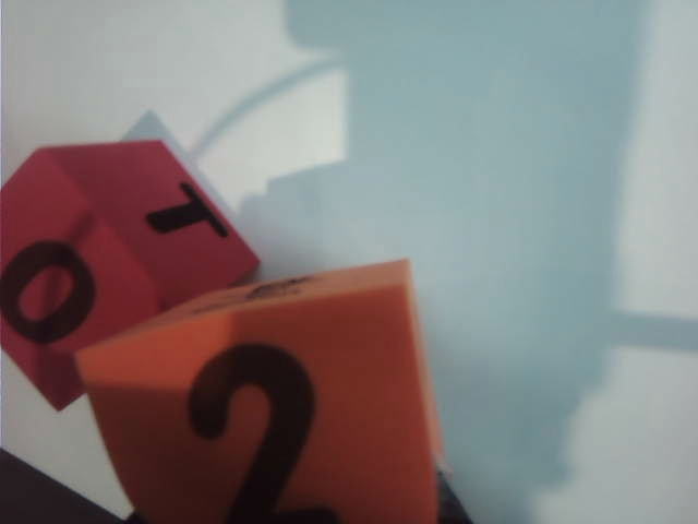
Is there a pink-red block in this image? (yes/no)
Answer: Yes.
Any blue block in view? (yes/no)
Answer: No.
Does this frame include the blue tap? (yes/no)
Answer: No.
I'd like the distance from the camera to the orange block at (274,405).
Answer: About 2.9 inches.
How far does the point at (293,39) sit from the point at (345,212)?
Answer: approx 2.1 inches
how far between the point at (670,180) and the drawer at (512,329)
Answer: I can't tell, because I don't see any drawer.
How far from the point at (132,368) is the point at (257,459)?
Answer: Best guess: 0.9 inches.
